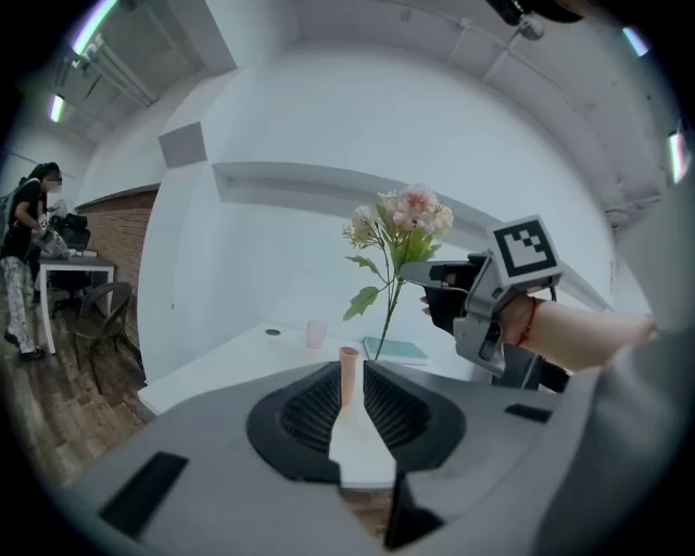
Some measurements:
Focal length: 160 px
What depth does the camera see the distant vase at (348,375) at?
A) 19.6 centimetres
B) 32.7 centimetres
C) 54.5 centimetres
B) 32.7 centimetres
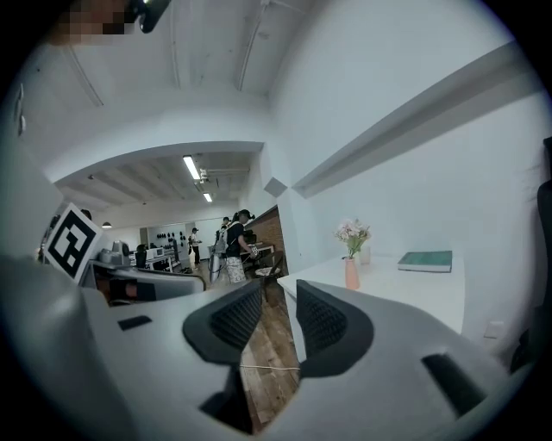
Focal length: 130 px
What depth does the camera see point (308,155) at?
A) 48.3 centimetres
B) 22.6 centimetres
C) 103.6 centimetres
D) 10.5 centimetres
C) 103.6 centimetres
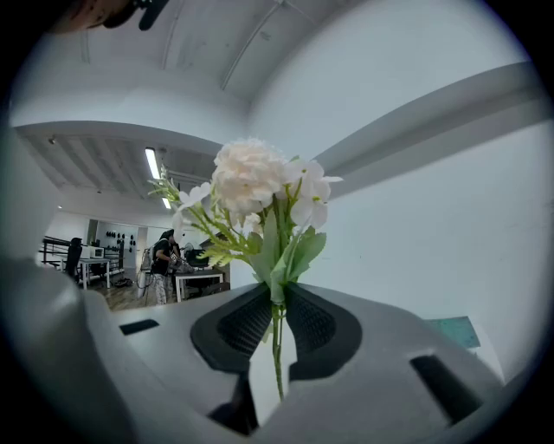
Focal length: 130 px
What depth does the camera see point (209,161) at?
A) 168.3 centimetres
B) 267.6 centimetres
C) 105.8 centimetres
B) 267.6 centimetres
